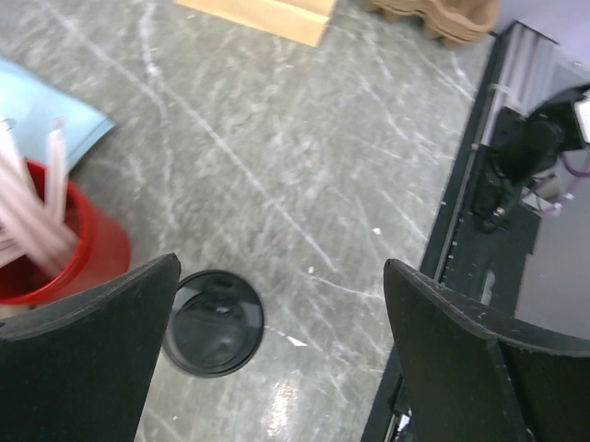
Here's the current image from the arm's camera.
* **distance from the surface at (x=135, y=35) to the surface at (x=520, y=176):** 56.6 centimetres.
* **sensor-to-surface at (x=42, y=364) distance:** 7.0 centimetres.
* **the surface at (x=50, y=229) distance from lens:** 30.3 centimetres.
